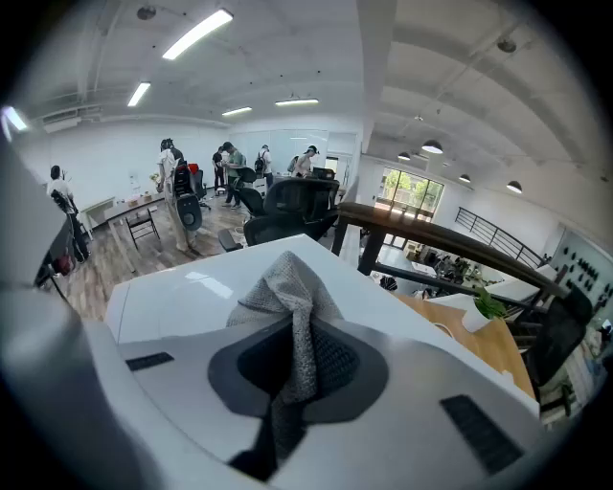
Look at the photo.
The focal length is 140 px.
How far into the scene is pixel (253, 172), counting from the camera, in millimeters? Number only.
1218
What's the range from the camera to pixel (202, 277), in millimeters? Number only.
150
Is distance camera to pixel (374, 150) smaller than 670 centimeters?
Yes.
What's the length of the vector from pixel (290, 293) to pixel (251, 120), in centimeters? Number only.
613.2
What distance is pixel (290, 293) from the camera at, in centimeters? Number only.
10.8
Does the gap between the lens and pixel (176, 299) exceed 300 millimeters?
No.
